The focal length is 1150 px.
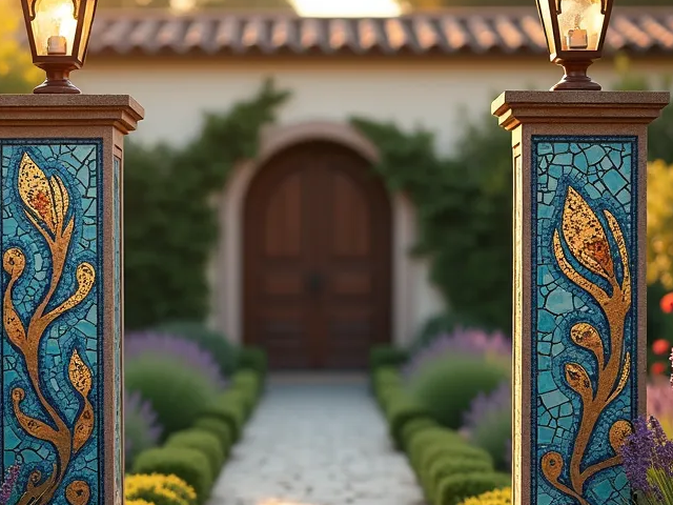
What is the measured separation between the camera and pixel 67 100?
4277 millimetres

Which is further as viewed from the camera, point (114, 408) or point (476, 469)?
point (476, 469)

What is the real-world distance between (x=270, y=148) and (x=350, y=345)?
2.85 metres

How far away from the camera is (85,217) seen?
4.37 meters

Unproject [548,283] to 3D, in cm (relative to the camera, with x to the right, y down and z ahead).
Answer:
(81, 12, 440)

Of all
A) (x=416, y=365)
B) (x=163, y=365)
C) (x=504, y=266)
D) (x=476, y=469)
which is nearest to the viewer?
(x=476, y=469)

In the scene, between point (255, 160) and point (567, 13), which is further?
point (255, 160)

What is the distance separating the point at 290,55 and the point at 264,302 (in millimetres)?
3310

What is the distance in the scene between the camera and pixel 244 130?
15.0 metres

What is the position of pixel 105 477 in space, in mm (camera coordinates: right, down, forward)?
(-883, 859, 4347)

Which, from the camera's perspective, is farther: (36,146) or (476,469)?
(476,469)

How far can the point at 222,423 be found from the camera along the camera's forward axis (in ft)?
30.0

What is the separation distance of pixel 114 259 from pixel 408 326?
36.0 feet

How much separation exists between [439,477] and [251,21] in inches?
446

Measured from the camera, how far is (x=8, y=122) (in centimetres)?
434

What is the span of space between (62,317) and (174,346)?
263 inches

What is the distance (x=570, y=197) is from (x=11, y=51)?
10.7 meters

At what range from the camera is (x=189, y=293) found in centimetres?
1494

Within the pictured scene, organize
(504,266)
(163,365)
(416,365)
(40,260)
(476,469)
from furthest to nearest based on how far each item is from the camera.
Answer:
(504,266) → (416,365) → (163,365) → (476,469) → (40,260)

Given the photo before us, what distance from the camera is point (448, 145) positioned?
50.6 feet

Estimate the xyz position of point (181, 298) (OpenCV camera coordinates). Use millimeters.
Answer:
(-2028, 598, 14963)

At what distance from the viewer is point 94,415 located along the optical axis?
4359 mm

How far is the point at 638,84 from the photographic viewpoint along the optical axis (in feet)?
48.0
